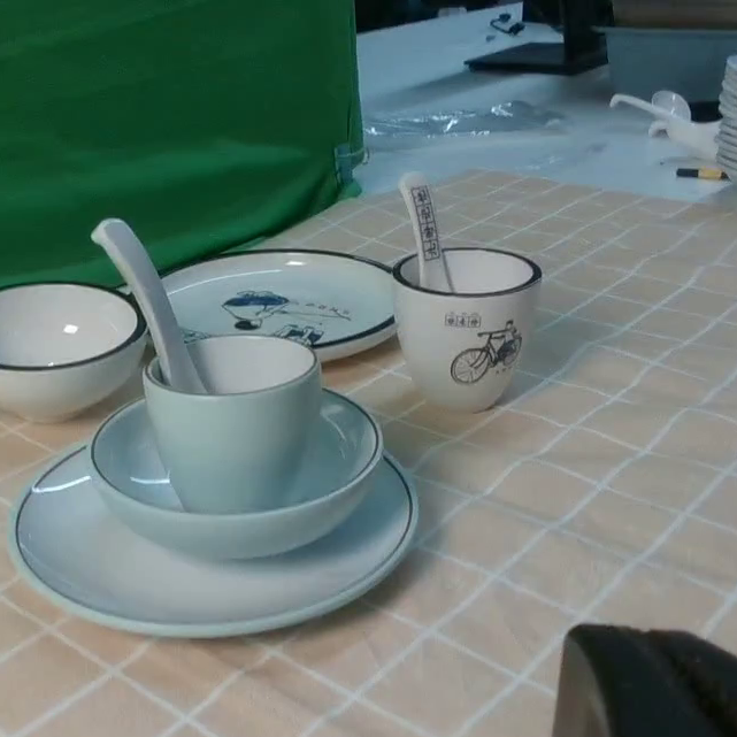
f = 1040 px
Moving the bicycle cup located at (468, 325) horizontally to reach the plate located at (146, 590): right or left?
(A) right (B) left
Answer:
(B)
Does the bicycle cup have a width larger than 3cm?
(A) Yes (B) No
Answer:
(A)
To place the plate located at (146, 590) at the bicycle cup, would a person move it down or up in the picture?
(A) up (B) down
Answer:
(A)
